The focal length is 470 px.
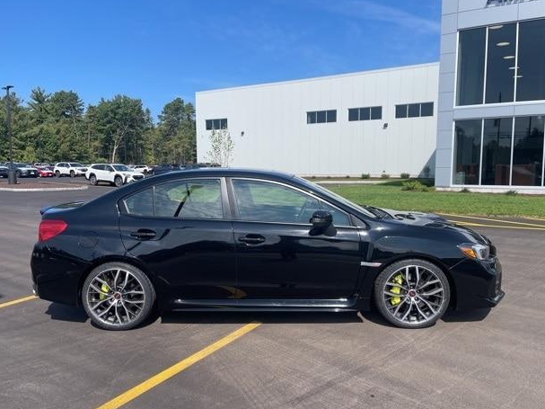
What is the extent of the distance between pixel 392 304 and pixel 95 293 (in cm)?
291

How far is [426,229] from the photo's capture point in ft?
15.1

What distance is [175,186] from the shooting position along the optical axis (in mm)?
4795

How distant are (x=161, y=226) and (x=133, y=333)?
1070 millimetres

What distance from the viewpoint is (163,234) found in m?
4.59

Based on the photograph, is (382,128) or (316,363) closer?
(316,363)

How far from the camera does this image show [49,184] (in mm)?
32744

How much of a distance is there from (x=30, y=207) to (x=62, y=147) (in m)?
68.2

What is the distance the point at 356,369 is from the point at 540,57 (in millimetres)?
22127

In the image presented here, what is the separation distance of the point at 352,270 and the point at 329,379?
1.22 m

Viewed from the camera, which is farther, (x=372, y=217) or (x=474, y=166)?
(x=474, y=166)

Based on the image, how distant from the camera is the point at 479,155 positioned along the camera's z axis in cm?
2240

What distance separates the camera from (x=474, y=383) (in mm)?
3484

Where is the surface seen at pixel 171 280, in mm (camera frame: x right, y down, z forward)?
(-969, 727, 4568)

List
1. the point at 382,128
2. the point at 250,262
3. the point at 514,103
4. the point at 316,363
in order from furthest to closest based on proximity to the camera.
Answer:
1. the point at 382,128
2. the point at 514,103
3. the point at 250,262
4. the point at 316,363

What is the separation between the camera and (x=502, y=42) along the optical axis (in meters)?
21.8

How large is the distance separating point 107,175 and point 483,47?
83.0 feet

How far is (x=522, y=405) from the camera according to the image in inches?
124

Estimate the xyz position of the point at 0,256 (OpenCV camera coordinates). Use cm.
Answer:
(-468, 90, 815)

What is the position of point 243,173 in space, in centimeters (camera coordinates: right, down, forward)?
(-29, -31, 480)

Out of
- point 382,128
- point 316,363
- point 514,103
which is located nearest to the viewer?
point 316,363

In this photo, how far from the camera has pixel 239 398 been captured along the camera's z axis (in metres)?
3.30

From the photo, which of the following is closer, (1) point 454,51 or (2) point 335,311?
(2) point 335,311
